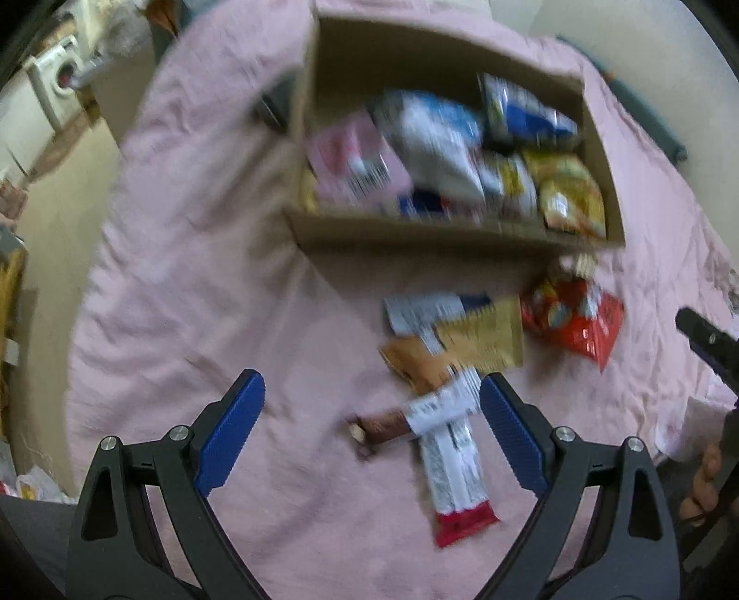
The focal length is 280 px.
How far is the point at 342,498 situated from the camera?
14.1 cm

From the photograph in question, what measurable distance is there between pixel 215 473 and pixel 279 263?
6.15 inches

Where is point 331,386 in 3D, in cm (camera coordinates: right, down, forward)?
(-2.5, 5.7, 17.3)

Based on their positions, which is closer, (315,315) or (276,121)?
(315,315)

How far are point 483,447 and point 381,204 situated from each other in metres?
0.178

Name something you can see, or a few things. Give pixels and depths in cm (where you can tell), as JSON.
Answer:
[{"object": "red bag", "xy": [578, 323], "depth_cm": 18.1}, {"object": "long white-and-red bar", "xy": [455, 471], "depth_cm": 14.5}, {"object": "tan packet", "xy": [485, 342], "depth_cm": 19.3}, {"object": "brown stick snack", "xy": [388, 427], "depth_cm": 15.4}, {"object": "cardboard box", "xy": [416, 236]}, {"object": "washing machine", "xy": [56, 88]}]

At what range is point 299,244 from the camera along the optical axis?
20.3cm

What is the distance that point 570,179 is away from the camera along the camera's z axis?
18.1cm

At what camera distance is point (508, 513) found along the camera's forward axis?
14.5cm

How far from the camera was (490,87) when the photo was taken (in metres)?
0.176

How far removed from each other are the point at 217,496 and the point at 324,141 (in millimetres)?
270

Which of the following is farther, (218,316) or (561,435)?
(218,316)

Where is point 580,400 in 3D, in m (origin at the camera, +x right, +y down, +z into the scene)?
(0.190, 0.094, 0.194)

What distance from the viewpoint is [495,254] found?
0.221 m

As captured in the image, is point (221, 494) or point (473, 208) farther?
point (473, 208)

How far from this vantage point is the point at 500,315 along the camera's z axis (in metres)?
0.192

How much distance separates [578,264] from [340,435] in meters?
0.285

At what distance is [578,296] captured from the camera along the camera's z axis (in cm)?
19.0
